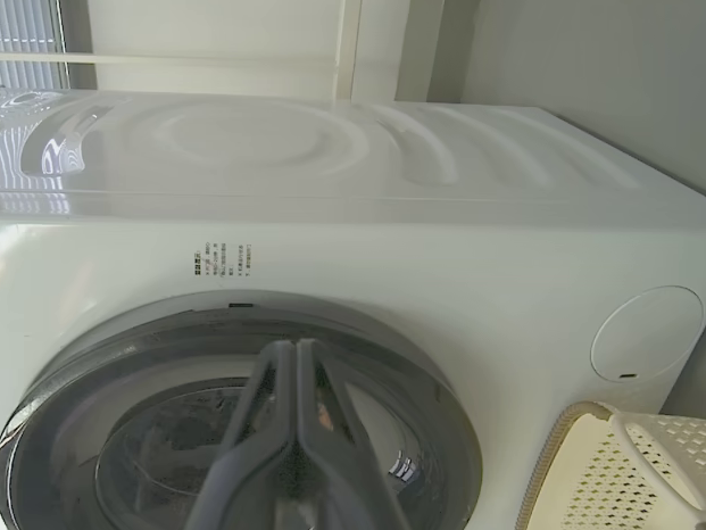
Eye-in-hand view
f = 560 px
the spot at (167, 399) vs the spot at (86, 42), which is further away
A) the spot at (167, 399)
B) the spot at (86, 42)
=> B
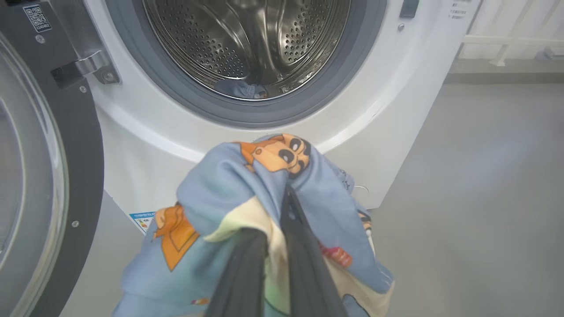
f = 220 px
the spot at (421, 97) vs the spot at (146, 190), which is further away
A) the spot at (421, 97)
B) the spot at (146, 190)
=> B
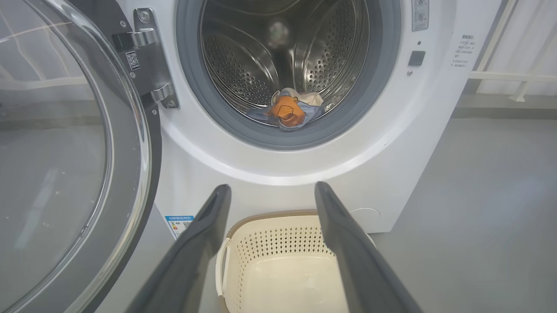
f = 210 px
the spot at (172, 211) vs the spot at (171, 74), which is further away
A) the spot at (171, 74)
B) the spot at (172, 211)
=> B
